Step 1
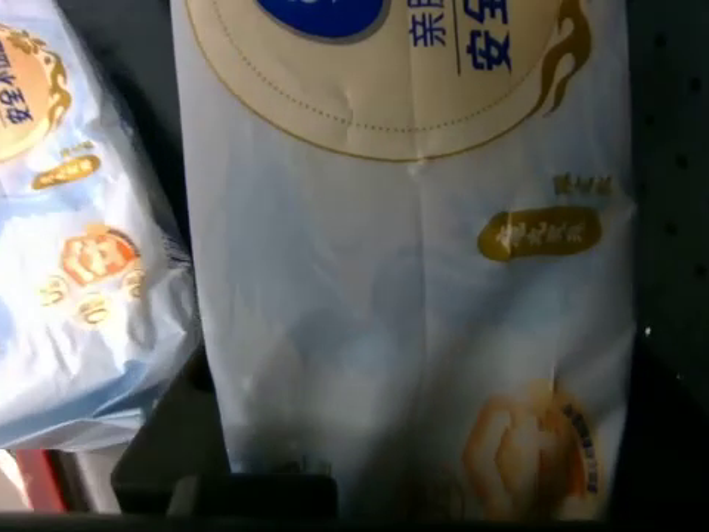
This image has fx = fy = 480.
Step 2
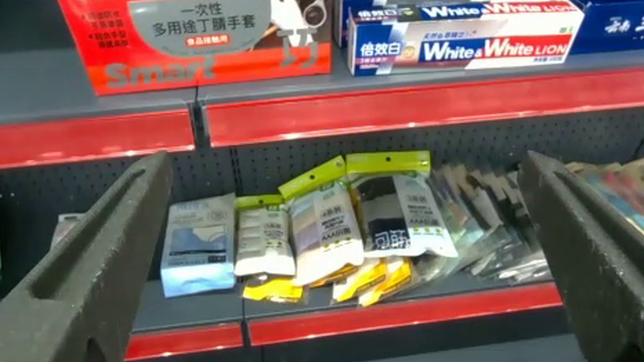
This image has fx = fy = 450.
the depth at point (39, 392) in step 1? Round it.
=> Roughly 5 in from the viewpoint.
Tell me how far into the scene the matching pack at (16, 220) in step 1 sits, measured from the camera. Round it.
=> 6 in from the camera.
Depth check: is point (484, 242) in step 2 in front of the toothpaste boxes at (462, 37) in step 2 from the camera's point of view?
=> no
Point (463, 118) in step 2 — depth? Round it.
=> The depth is 18 in.
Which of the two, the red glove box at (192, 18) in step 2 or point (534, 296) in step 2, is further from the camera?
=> Point (534, 296) in step 2.
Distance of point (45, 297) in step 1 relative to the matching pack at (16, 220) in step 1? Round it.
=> About 1 in, straight-line.
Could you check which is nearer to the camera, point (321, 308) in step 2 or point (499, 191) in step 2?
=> Pretty sure it's point (321, 308) in step 2.
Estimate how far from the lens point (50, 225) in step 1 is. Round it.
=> Maybe 6 in.
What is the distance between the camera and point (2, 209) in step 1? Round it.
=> About 6 in.
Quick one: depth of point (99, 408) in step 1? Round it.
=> Its depth is about 6 in.
